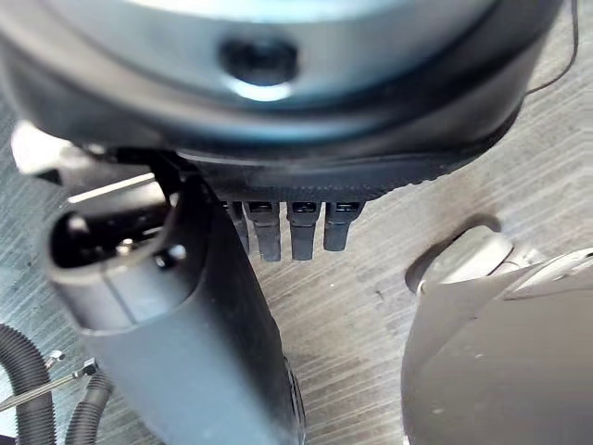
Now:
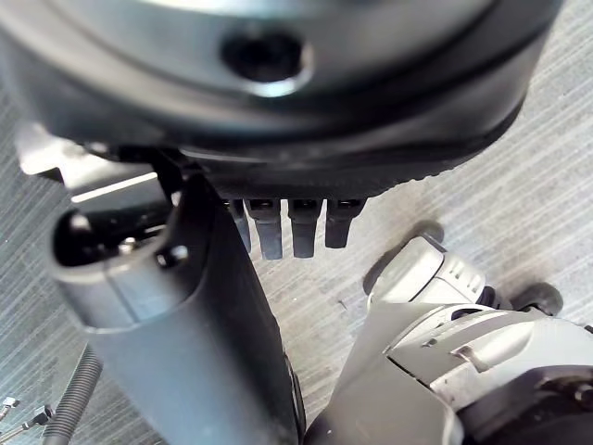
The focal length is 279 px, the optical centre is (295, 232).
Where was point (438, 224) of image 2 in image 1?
[496, 219]
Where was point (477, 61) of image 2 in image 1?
on the gripper
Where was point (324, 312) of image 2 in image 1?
[360, 302]
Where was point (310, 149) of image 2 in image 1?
on the gripper
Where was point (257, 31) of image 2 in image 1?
moved
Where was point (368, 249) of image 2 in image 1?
[414, 241]
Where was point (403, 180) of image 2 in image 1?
on the gripper
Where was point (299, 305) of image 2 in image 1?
[335, 292]
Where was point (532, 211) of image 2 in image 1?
out of view
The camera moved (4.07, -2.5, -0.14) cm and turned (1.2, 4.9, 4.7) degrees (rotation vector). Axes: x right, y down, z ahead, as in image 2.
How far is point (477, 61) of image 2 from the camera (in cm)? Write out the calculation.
Match in image 1: it moves with the camera, so can't triangulate
Depth by eye ≈ 4.9 cm
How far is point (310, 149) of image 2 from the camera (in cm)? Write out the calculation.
Match in image 1: it moves with the camera, so can't triangulate
Depth by eye ≈ 5.7 cm
